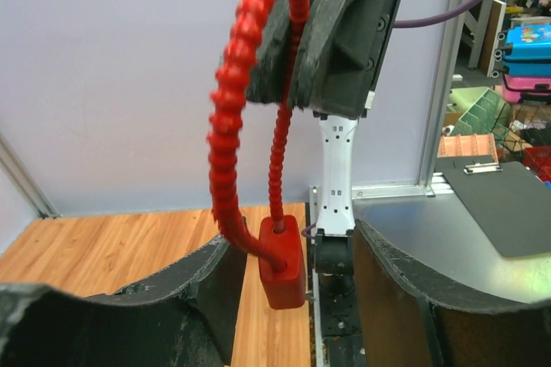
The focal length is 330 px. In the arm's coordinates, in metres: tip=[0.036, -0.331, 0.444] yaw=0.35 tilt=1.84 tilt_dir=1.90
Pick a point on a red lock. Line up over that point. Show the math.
Red lock: at (285, 283)
Spot straight below the gripper: below the picture
Error right in the picture ≈ -0.006 m
Error up in the picture ≈ -0.026 m, ignoring height (the point only appears above the landing spot because of the viewpoint)
Picture right, in the arm's axes = (cos(yaw), sin(yaw)) = (cos(0.35), sin(0.35)) = (0.939, 0.343)
Picture up, in the arm's axes = (-sin(yaw), cos(yaw)) = (-0.343, 0.939)
Move = error right · picture right + error up · picture up = -0.006 · (0.939, 0.343) + (-0.026) · (-0.343, 0.939) = (0.003, -0.026) m
Goal = tip + move = (0.036, -0.331) + (0.003, -0.026) = (0.039, -0.357) m
Distance to move = √(0.003² + (-0.026)²) = 0.026 m
Lined up before moving (within 0.02 m)? 0.026 ≥ 0.02, so no
